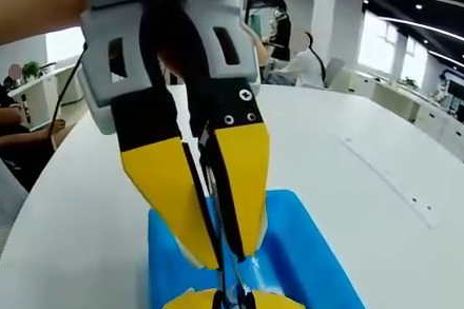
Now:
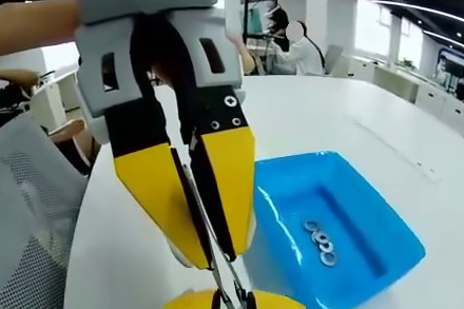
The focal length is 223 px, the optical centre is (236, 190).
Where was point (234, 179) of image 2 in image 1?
moved
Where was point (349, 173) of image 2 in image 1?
[305, 223]
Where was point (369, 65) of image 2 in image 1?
[371, 82]
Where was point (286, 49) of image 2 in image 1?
[286, 58]
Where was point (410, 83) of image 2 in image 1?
[411, 102]
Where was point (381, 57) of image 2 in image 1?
[383, 74]
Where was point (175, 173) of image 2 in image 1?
moved
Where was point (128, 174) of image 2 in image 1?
moved
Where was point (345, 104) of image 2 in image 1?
[334, 120]
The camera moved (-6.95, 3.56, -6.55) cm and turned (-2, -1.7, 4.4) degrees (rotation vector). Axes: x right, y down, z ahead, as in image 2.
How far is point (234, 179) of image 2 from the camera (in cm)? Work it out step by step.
Same point in image 1: it moved, so can't triangulate
Depth ≈ 8.1 cm
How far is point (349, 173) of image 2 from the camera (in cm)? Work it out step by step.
Same point in image 1: (305, 223)
Lens distortion: too large to triangulate
Depth ≈ 23.5 cm
